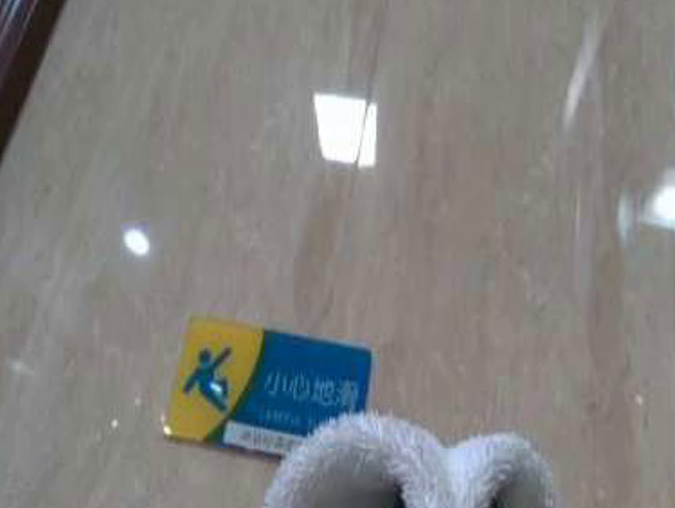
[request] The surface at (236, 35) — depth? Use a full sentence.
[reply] Relative to the camera, the surface at (236, 35) sits at a depth of 17.8 in.
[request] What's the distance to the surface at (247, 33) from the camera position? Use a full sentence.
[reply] Along the camera's viewing axis, the surface at (247, 33) is 17.9 in out.
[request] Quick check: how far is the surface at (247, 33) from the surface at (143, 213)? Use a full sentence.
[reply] The vector from the surface at (247, 33) to the surface at (143, 213) has a length of 5.1 in.
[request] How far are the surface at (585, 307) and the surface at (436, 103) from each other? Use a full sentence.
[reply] The 3D distance between the surface at (585, 307) and the surface at (436, 103) comes to 5.9 in.
